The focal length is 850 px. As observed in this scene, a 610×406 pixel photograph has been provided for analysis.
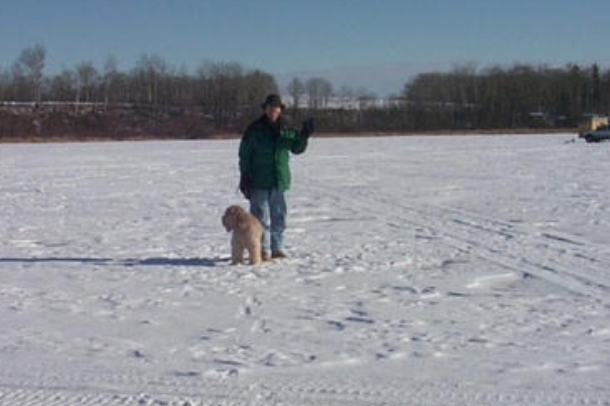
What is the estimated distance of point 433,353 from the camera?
604 cm

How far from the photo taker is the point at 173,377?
5.42 metres

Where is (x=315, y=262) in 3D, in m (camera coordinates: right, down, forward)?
(0.12, 0.69, 9.85)

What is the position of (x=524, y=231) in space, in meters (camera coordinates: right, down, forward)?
(3.15, 0.41, 12.74)

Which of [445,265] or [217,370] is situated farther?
[445,265]

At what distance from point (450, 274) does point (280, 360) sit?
377 centimetres

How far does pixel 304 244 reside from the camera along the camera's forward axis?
1136 centimetres

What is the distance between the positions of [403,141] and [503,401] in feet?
193

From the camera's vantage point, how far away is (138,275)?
9057mm

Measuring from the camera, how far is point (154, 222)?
13.9 m

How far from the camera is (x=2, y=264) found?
976 centimetres

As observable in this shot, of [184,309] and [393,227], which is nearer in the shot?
[184,309]

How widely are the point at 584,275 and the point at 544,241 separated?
103 inches

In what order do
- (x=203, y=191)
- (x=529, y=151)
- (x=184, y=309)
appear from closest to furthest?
(x=184, y=309) < (x=203, y=191) < (x=529, y=151)

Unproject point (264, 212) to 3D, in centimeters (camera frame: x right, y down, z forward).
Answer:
(-47, 12, 982)

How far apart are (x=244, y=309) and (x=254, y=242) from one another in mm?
2057

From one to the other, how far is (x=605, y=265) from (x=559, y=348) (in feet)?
12.4

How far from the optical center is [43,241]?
11.8 metres

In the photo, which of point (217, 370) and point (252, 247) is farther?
point (252, 247)

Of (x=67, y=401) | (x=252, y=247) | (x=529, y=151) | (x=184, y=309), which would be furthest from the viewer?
(x=529, y=151)

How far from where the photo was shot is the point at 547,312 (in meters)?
7.39

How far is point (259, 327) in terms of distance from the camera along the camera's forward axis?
6755 millimetres

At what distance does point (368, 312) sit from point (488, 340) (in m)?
1.21
